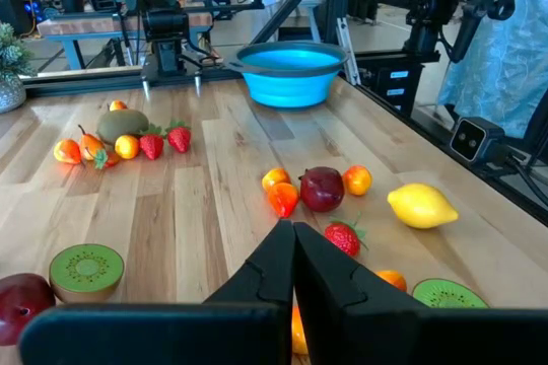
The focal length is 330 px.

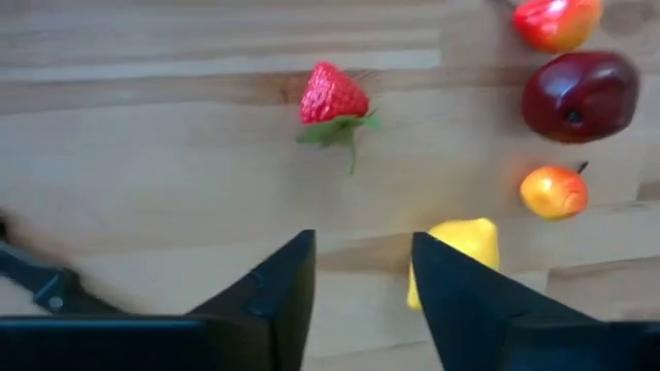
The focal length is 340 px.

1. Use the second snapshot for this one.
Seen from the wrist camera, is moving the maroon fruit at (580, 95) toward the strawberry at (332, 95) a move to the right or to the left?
left
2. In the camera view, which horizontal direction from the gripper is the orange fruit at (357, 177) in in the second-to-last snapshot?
right
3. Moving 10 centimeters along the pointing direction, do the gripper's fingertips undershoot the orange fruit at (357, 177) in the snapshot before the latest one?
yes
